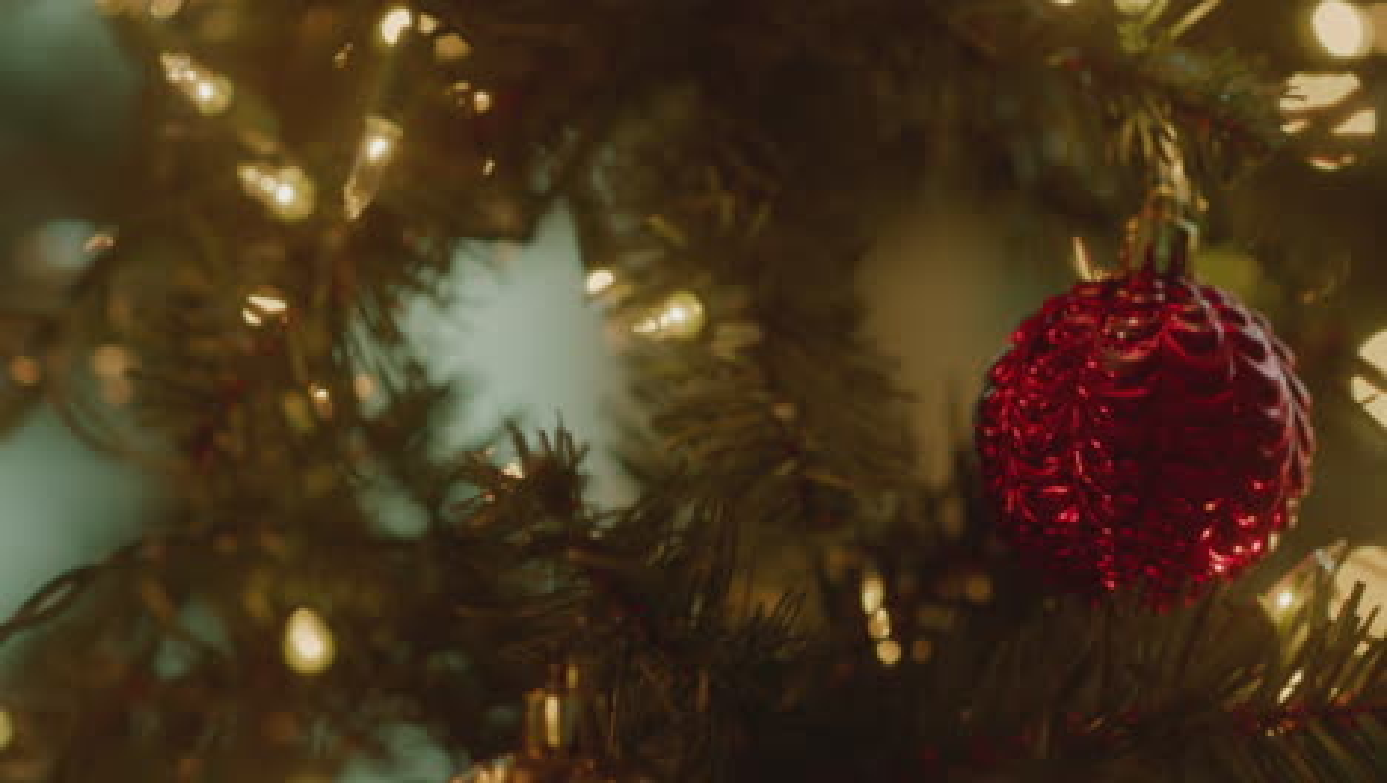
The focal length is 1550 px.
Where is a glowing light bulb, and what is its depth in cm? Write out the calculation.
Position in the image: (371, 164)
Endpoints: (348, 217), (389, 120)
Apparent size = √((389 - 348)² + (217 - 120)²) = 105 px
Physical size ≈ 2.0 cm
Distance = focal length · physical size / apparent size = 1550 · 2.0 / 105 = 29.5 cm
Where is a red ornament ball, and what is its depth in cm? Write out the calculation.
Position in the image: (1145, 437)
Endpoints: (982, 470), (1308, 404)
Apparent size = √((1308 - 982)² + (470 - 404)²) = 333 px
Physical size ≈ 5.8 cm
Distance = focal length · physical size / apparent size = 1550 · 5.8 / 333 = 27.0 cm
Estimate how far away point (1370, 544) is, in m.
0.369
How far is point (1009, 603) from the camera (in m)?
0.330
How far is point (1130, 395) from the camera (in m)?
0.267
